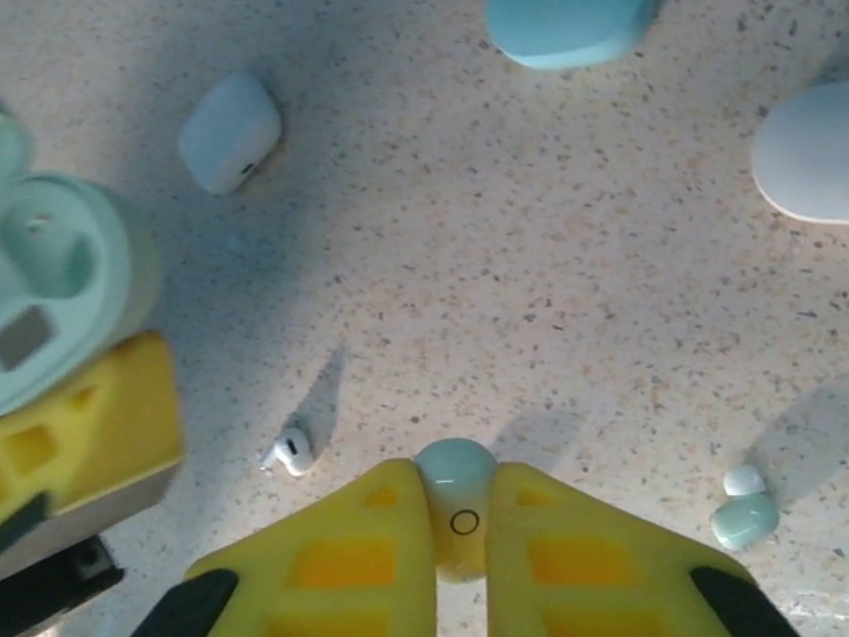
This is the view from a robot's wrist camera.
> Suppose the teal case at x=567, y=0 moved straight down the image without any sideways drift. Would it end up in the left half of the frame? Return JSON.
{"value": "no"}
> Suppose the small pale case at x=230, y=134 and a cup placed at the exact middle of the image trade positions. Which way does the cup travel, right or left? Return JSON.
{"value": "left"}
